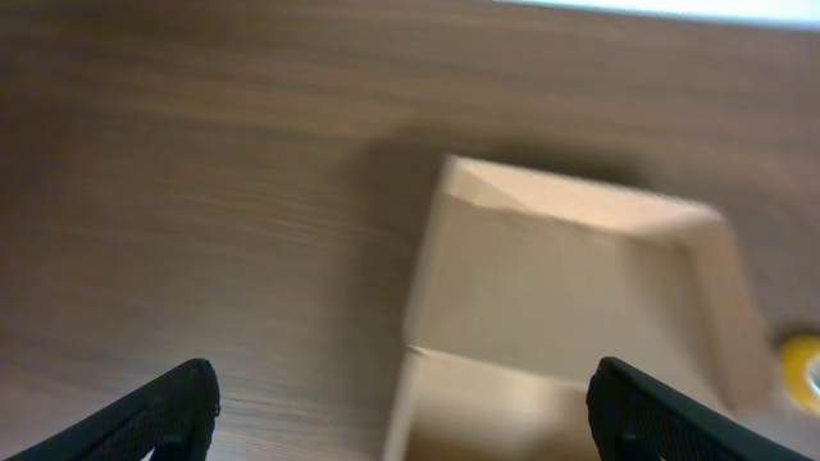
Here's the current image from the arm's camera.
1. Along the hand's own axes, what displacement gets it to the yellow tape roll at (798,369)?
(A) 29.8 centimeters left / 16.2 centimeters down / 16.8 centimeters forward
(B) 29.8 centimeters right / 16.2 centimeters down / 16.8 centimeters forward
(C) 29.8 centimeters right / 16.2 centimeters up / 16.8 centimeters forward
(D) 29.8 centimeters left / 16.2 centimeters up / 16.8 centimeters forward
B
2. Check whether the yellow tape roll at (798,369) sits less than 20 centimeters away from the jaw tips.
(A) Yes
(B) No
B
